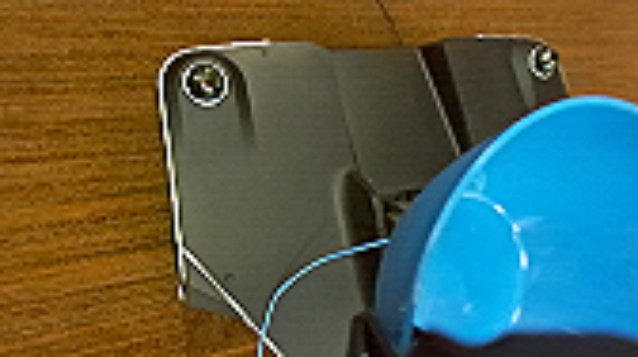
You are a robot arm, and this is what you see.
the spot at pixel column 548, row 309 range from camera = 0.17 meters
the blue bowl @ column 533, row 237 depth from viewpoint = 0.18 meters
depth at the spot at pixel column 529, row 96 = 0.56 meters
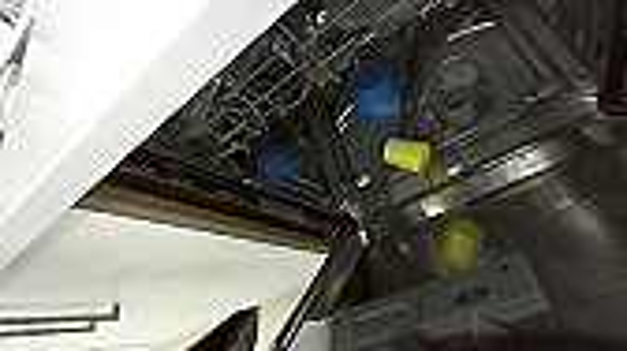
the bright blue bowl @ column 375, row 87 range from camera = 0.88 meters
the yellow bowl @ column 408, row 154 depth from viewpoint = 0.76 meters
depth at the spot at pixel column 233, row 42 = 0.22 meters
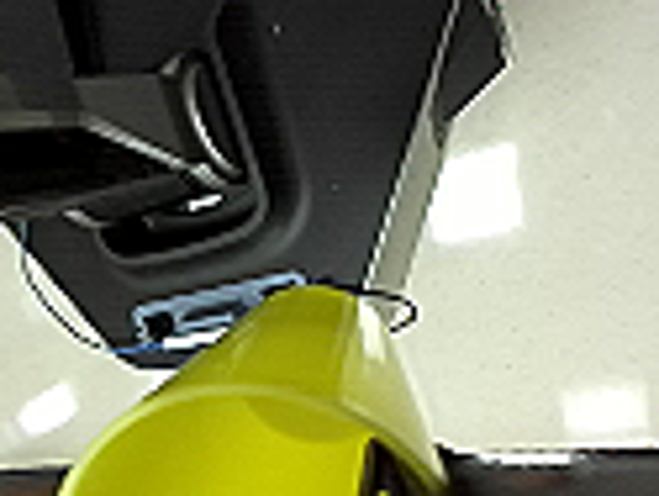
the spot at pixel column 192, row 108 range from camera = 0.39 meters
the spot at pixel column 482, row 340 depth from viewpoint = 0.77 meters
depth at the spot at pixel column 540, row 208 = 0.69 meters
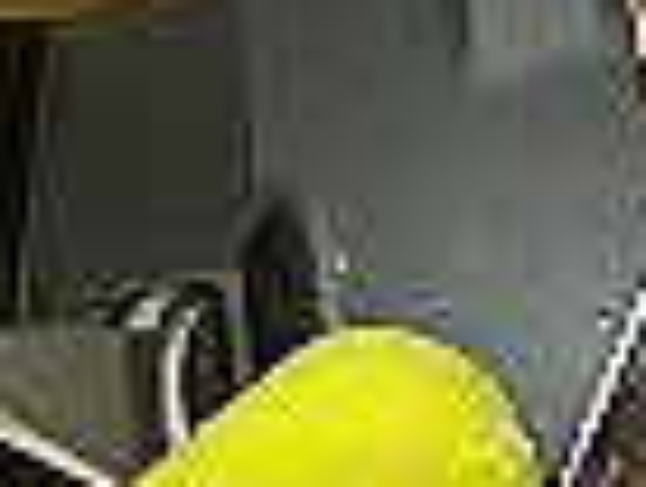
the spot at pixel column 88, row 323 range from camera = 0.43 meters
the spot at pixel column 173, row 163 depth from viewpoint = 0.57 meters
depth at the spot at pixel column 538, row 341 = 0.41 meters
